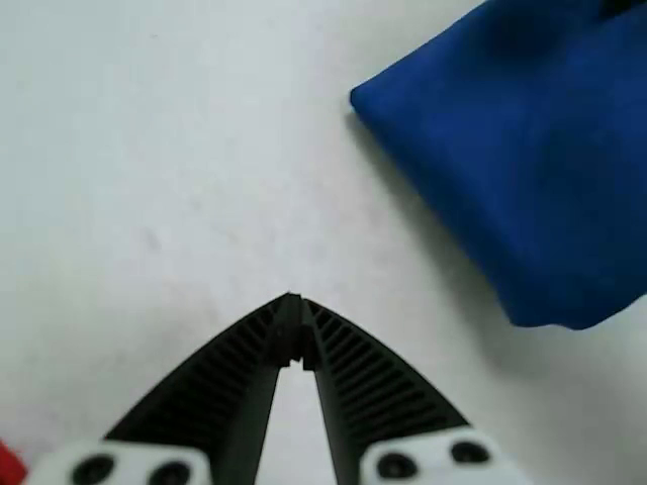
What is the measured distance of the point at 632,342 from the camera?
19.6 centimetres

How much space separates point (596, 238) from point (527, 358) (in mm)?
60

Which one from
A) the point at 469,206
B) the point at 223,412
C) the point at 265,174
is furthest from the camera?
the point at 265,174

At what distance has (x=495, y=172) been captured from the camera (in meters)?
0.197

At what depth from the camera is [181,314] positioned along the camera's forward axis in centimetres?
22.2

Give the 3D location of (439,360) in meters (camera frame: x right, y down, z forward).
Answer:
(0.052, 0.052, 0.204)

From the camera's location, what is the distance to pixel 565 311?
6.97 inches

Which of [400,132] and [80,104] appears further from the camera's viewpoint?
[80,104]

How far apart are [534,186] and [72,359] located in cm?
22.8

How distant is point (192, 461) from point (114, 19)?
0.268 metres

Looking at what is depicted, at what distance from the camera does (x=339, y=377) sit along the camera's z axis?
0.318 ft

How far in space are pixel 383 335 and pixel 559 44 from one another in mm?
151

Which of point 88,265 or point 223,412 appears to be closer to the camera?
point 223,412

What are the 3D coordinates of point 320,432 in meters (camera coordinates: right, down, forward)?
(-0.001, 0.084, 0.204)

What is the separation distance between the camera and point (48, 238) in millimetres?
237

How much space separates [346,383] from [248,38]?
8.36 inches

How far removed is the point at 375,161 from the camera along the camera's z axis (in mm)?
226

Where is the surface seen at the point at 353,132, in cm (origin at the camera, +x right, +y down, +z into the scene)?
(1.5, -5.6, 23.0)

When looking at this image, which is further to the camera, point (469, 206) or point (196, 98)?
point (196, 98)

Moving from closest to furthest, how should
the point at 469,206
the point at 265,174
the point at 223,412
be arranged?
the point at 223,412
the point at 469,206
the point at 265,174

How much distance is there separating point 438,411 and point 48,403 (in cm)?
21.0

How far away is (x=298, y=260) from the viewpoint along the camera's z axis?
22.0 centimetres

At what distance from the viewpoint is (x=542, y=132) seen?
0.196 meters
